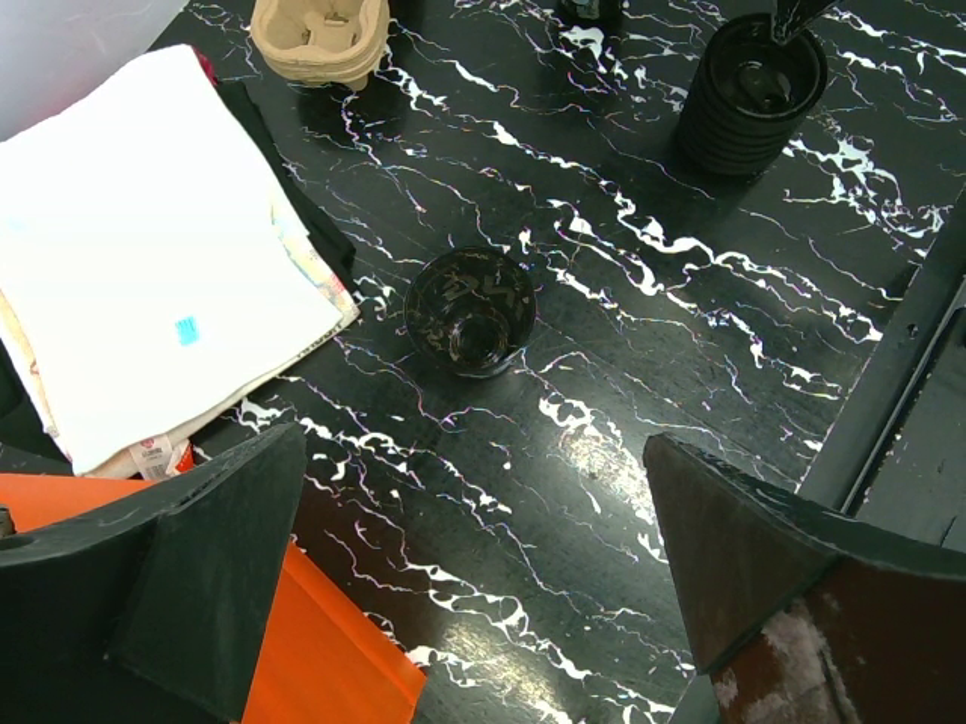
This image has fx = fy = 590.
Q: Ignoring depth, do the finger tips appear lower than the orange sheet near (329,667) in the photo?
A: no
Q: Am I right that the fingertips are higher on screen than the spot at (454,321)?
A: no
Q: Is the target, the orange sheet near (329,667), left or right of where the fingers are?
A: left
